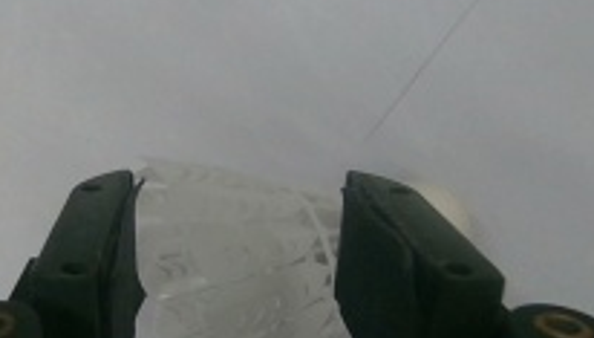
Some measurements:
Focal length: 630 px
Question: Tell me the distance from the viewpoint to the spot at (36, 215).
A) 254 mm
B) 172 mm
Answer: B

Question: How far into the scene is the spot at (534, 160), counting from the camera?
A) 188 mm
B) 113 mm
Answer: A

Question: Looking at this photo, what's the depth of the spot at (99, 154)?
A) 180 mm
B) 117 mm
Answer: A

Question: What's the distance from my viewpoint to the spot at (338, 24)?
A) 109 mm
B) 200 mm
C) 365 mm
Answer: B

